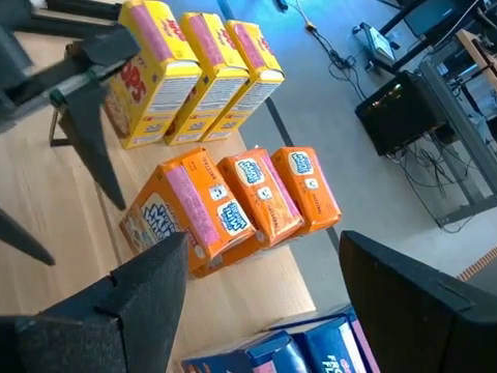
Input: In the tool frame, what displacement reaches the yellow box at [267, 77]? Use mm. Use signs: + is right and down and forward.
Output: (19, -40, 249)
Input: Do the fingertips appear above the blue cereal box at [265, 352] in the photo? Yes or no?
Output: Yes
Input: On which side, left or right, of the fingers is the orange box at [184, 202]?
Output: left
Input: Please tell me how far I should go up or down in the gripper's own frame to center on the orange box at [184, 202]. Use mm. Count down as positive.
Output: 31
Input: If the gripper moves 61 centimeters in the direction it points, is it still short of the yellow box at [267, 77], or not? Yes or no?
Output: No
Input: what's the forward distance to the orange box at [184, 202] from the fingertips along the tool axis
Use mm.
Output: 105
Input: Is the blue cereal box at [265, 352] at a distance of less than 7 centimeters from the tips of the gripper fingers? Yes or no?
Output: No
